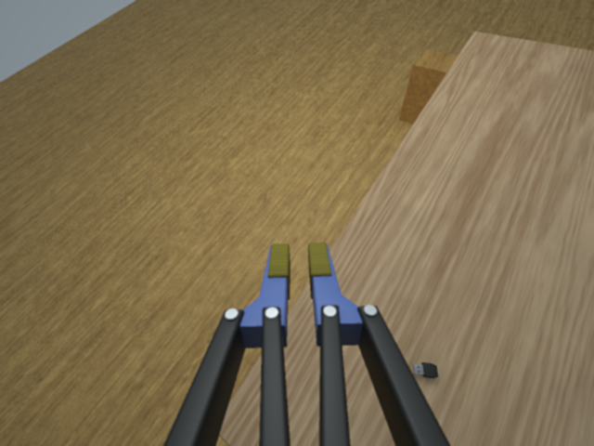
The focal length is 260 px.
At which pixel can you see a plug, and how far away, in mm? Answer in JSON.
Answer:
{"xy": [426, 370], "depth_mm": 349}

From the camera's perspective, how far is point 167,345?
4.090 ft

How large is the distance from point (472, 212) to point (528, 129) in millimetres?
252

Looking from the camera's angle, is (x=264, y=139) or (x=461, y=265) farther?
(x=264, y=139)

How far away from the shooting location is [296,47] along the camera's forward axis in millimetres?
2379

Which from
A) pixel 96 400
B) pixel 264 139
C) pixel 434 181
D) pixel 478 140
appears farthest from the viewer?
pixel 264 139

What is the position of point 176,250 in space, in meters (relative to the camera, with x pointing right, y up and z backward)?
(-0.705, -0.161, -1.497)

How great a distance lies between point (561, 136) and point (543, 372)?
1.510 ft

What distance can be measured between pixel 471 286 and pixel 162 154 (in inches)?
81.47

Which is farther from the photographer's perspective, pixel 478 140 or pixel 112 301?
pixel 112 301

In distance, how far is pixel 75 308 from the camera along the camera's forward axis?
1.401 m

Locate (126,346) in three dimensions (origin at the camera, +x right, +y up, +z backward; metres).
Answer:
(-0.847, -0.612, -1.270)

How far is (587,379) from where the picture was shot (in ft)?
1.082

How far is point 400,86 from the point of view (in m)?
1.933

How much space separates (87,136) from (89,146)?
0.145 meters

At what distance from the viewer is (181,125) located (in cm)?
204.4

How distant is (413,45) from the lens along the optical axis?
2166 mm

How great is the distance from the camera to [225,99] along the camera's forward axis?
213.6cm
